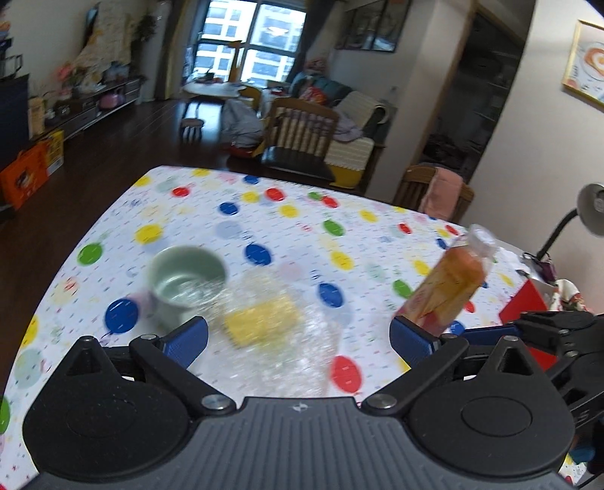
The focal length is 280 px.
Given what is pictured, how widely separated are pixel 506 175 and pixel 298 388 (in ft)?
4.202

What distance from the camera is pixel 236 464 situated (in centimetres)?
3.9

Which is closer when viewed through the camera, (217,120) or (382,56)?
(382,56)

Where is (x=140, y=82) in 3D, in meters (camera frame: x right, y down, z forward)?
(-2.388, -2.551, 3.193)

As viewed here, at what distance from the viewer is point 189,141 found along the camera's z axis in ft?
8.676

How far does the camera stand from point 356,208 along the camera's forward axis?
0.655m

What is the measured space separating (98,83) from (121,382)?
12.733ft

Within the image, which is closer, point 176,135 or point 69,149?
point 69,149

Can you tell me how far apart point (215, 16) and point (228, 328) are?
17.098ft

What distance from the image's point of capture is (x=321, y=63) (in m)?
3.897

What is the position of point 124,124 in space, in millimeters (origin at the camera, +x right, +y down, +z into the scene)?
(-2136, -1564, 2729)

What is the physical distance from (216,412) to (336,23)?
511.8 cm

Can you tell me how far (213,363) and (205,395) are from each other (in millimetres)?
248

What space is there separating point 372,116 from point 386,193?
72.9cm

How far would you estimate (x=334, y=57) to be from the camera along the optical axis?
11.674 ft

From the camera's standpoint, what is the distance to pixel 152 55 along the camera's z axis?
3.191 meters

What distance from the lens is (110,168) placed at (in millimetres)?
1905

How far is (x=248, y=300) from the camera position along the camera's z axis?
0.364m

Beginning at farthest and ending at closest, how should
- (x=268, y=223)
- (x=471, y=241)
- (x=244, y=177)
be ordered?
(x=244, y=177)
(x=268, y=223)
(x=471, y=241)

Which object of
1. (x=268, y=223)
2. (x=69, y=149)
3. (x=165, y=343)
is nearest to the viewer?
(x=165, y=343)

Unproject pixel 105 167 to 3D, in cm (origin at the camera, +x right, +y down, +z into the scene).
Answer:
(-163.0, -70.5, 190.1)

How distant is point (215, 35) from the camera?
3.580 metres
